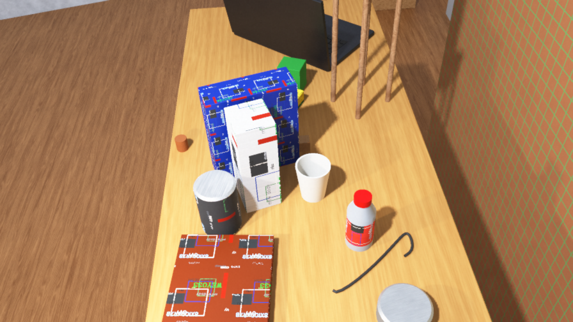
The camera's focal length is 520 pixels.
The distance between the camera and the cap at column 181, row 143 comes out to 110.4 cm.
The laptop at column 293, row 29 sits 127.2 cm from the camera.
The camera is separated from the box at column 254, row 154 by 89.6 cm.
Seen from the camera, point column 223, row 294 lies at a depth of 84.2 cm.
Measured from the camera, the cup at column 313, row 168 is 100.7 cm away.
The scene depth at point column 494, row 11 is 134.0 cm.
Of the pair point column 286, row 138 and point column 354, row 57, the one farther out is point column 354, row 57.
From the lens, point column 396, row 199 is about 100.3 cm away.
